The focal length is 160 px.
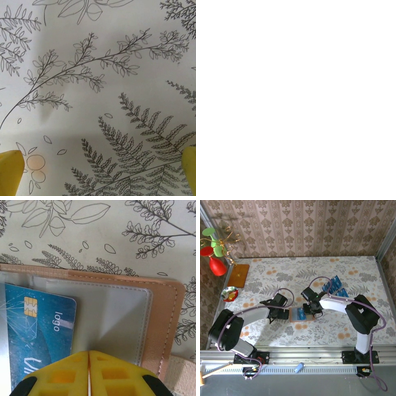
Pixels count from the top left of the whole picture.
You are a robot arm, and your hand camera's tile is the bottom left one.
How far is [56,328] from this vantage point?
3.75 inches

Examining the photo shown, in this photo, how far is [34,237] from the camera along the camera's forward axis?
8.9 cm

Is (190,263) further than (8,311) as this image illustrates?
No

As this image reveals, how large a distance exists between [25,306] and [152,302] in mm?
75

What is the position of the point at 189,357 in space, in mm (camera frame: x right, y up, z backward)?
(50, -33, -90)

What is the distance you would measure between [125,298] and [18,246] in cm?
7.0

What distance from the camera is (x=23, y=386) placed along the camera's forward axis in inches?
2.18

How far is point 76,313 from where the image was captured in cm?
9.3

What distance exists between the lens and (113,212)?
0.079m

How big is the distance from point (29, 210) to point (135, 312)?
8.1 cm

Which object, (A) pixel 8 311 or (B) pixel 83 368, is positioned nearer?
(B) pixel 83 368

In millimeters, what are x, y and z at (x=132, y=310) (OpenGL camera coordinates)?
(18, -6, -87)

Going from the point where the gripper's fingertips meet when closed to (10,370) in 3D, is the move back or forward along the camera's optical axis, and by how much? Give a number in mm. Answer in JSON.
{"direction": "forward", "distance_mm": 20}

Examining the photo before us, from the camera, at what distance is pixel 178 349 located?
0.295 ft

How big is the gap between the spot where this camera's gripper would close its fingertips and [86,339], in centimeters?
1.1

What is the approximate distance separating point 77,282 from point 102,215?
37 mm

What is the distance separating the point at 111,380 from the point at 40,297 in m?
0.060

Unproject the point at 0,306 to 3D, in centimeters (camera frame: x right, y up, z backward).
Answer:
(-6.5, -0.5, -10.1)

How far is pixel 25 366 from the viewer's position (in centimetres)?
10.8

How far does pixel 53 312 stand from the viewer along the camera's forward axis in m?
0.093

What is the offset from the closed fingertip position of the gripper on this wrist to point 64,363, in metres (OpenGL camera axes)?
(-0.011, 0.005, 0.019)

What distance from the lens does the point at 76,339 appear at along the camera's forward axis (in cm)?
9.7

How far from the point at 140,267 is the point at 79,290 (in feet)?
0.114

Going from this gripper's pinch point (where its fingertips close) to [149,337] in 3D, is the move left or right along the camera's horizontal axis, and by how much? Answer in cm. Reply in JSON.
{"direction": "right", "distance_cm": 3.4}
